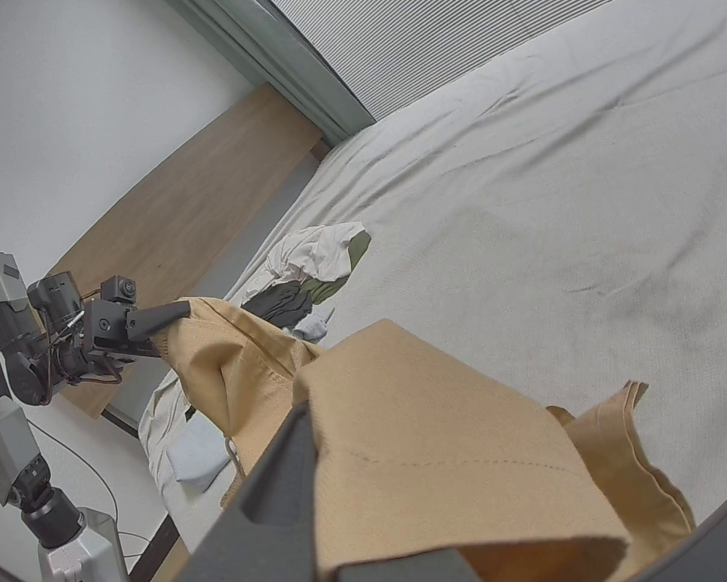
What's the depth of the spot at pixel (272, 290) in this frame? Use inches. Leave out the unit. 27.1
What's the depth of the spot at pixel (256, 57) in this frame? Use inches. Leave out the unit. 43.3
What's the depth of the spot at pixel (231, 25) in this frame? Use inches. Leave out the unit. 38.4
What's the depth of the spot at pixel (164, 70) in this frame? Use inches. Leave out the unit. 37.9
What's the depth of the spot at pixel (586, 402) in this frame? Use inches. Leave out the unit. 8.6
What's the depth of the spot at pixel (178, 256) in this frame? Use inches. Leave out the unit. 37.0
